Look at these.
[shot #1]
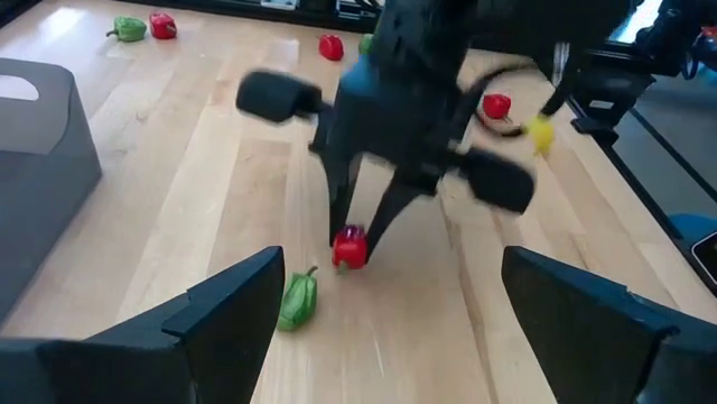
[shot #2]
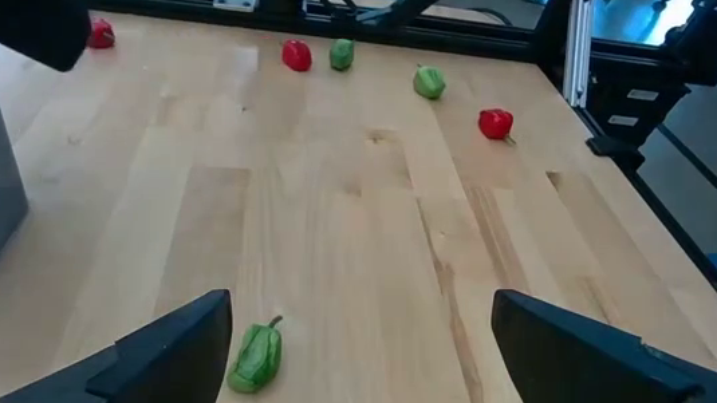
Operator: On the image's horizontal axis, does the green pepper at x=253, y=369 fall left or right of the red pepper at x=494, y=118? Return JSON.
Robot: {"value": "left"}
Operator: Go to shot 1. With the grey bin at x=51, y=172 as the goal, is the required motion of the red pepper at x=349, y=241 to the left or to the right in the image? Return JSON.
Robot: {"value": "left"}
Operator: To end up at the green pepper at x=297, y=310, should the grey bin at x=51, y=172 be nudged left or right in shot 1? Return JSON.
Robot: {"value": "right"}
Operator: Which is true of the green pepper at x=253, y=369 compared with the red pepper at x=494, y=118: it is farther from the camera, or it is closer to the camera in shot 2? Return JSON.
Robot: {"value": "closer"}
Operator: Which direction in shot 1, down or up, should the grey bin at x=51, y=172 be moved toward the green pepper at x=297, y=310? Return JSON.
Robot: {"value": "down"}
